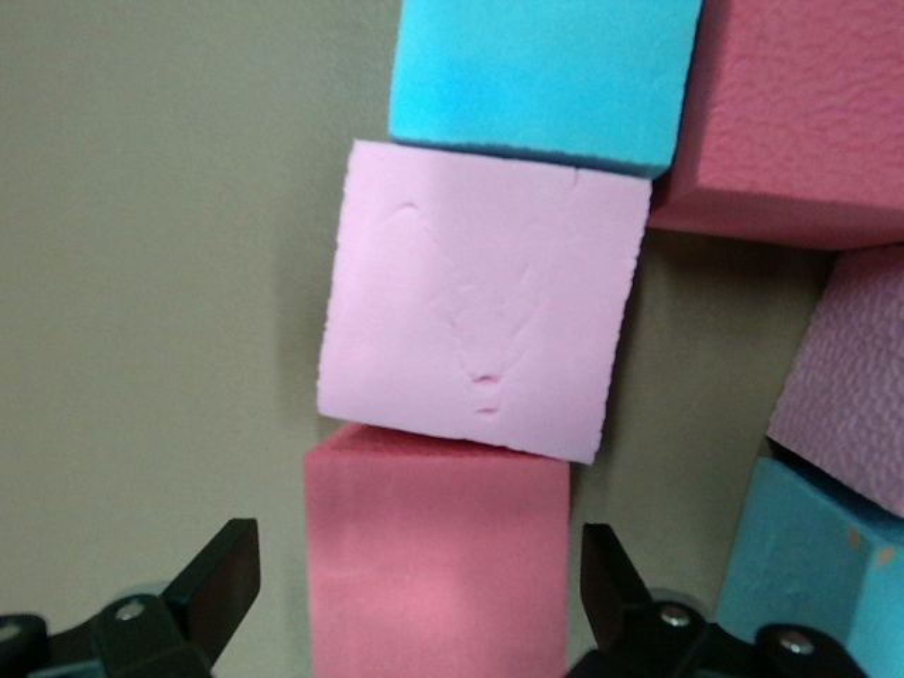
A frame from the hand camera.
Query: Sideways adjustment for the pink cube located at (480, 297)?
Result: Roughly 1.6 cm right.
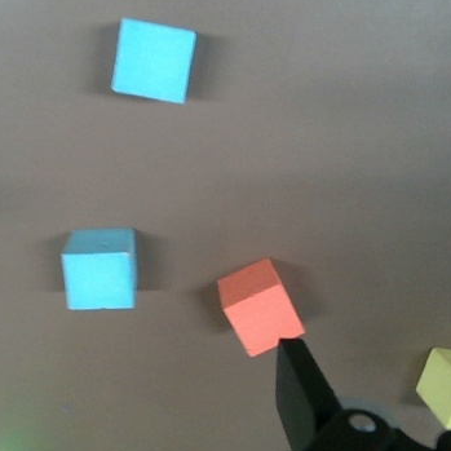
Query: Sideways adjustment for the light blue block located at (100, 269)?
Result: Roughly 4.8 cm left.
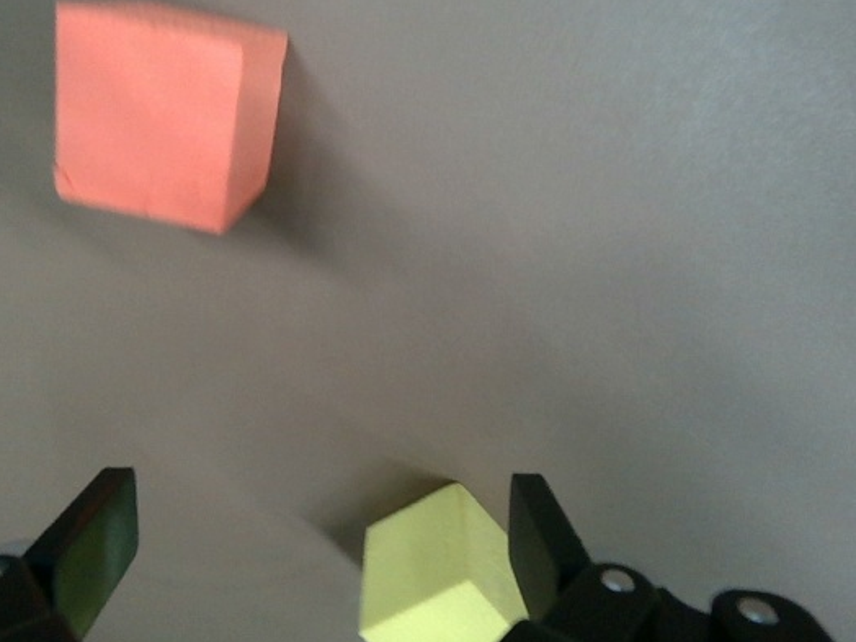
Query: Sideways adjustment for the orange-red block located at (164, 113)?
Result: Roughly 5.2 cm left.
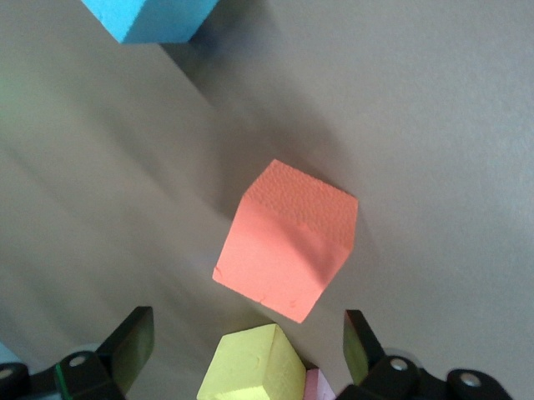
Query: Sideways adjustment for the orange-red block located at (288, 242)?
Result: Roughly 2.0 cm right.
